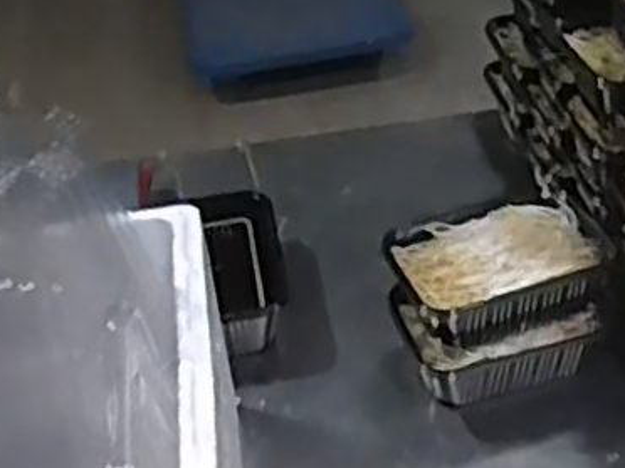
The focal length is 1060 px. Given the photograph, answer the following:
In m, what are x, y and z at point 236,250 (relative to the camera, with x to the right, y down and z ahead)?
(-0.074, 0.016, 1.047)

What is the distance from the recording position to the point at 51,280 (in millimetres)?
661

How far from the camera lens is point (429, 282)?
2.829 ft

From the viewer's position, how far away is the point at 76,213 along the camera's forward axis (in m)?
0.715

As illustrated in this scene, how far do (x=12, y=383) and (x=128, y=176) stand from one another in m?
0.442

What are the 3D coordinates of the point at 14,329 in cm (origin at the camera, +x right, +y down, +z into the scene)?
(-17.3, 5.5, 63.7)

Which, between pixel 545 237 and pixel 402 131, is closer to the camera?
pixel 545 237

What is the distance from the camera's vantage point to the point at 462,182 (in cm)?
119.9

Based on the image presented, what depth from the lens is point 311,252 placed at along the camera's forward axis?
3.616 ft

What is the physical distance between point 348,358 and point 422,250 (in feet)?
0.500

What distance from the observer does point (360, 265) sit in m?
1.087

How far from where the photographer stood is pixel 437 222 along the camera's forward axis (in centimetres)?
91.9

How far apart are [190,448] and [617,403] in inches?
17.38

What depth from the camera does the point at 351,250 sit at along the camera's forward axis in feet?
3.632

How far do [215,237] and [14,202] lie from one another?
0.372 meters

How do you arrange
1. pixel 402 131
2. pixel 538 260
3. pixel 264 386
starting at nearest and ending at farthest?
pixel 538 260 → pixel 264 386 → pixel 402 131

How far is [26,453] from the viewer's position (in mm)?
627

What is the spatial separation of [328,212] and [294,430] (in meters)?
0.312

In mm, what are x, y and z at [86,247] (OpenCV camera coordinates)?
(-147, 8, 706)

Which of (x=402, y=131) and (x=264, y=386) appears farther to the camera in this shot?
(x=402, y=131)

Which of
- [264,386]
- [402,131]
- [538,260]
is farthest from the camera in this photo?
[402,131]

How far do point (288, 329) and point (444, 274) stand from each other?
0.213 metres
